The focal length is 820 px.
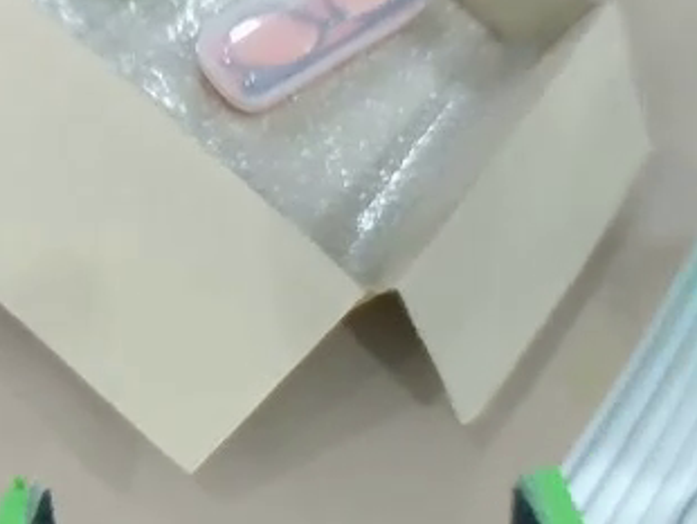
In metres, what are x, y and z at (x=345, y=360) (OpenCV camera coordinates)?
(-0.001, 0.058, 0.475)

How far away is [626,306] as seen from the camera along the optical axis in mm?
552

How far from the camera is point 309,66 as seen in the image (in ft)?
1.604

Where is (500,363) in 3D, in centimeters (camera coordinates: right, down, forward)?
(8.6, 5.7, 45.4)

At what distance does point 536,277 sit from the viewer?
0.464 m

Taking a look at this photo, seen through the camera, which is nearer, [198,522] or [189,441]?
[189,441]

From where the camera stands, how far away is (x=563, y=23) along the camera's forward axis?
0.514 metres

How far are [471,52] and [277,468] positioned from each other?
30.6 cm

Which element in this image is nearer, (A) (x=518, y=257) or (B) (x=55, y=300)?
(B) (x=55, y=300)

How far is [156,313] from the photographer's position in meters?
0.383

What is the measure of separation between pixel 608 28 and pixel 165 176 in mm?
287

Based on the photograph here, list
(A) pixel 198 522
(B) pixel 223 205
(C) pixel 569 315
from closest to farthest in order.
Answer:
1. (B) pixel 223 205
2. (A) pixel 198 522
3. (C) pixel 569 315

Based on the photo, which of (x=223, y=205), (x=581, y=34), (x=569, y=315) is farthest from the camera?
(x=569, y=315)

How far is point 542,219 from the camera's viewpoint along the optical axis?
1.492ft

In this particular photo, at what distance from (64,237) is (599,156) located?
32.0 cm

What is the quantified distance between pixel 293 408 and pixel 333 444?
1.25 inches

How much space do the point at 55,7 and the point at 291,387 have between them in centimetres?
27.0

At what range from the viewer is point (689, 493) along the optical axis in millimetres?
716

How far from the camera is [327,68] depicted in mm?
495

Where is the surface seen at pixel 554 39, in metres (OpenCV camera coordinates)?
(0.141, -0.149, 0.528)

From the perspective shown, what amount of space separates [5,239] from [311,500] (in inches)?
8.72

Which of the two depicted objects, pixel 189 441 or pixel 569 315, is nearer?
pixel 189 441

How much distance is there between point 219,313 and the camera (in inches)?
15.04
